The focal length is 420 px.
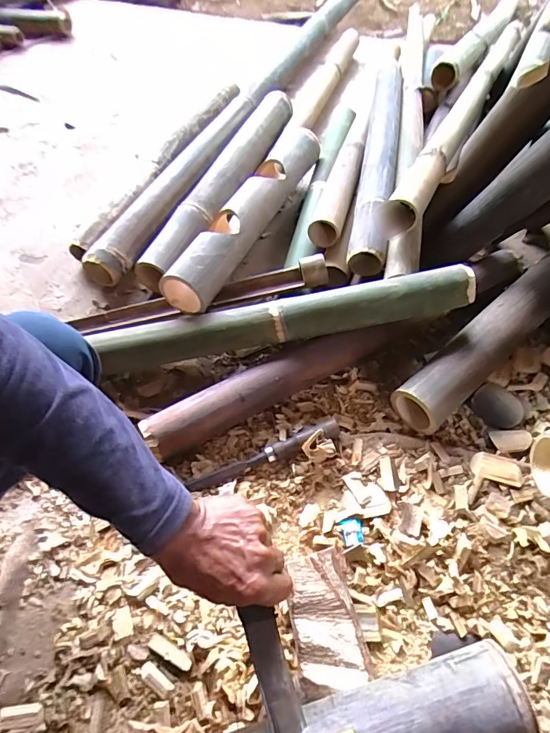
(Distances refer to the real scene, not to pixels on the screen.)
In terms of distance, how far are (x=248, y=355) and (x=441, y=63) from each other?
32.02 inches

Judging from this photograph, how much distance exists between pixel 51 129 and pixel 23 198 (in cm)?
25.5

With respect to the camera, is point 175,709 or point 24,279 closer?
point 175,709

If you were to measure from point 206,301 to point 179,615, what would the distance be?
404 mm

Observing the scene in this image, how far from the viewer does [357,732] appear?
35.2 cm

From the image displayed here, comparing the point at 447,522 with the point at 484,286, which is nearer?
the point at 447,522

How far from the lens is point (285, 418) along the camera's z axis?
62.4 cm

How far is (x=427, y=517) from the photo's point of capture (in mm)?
533

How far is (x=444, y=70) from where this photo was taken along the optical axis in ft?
3.128

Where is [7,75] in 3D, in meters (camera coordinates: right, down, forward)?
(-0.780, -0.853, 1.277)

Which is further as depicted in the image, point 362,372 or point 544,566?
point 362,372

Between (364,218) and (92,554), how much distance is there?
2.046ft

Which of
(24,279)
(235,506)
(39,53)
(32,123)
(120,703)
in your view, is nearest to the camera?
(235,506)

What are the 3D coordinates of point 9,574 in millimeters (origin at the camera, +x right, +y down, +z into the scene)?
(-320, 253, 534)

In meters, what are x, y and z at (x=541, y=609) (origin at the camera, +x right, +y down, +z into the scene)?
(0.311, 0.284, 0.483)

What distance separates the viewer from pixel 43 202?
908 mm

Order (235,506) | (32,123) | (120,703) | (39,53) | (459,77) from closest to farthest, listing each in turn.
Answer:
(235,506), (120,703), (459,77), (32,123), (39,53)

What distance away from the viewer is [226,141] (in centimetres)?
91.2

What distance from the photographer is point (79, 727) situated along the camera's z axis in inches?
17.96

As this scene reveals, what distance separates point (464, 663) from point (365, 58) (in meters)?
1.428

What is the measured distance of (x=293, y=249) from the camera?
2.520ft

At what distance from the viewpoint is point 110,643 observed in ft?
1.615

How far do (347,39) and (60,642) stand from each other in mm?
1551
